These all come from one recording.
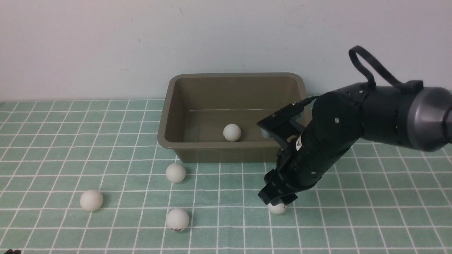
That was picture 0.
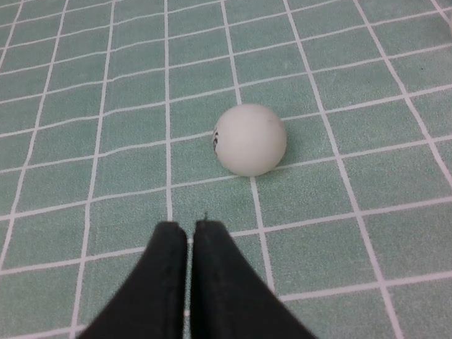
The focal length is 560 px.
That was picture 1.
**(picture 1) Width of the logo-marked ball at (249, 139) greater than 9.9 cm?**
no

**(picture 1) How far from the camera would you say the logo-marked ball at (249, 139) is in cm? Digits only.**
29.1

